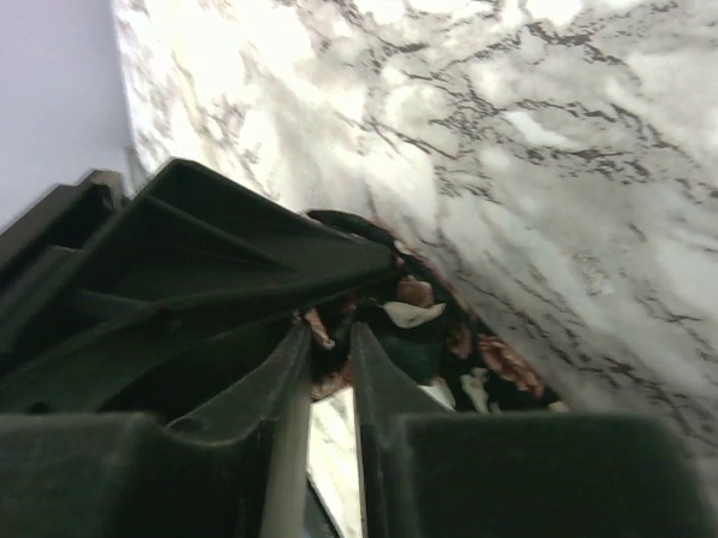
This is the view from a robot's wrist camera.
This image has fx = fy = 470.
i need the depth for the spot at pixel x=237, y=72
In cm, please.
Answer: 26.4 centimeters
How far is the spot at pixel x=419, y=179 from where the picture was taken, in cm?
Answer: 15.6 centimeters
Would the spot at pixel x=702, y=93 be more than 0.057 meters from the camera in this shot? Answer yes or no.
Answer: Yes
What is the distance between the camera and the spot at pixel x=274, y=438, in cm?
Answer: 7.0 centimeters
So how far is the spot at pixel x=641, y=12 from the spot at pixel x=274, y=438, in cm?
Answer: 10.1 centimeters
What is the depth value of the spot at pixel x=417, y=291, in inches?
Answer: 6.3 inches
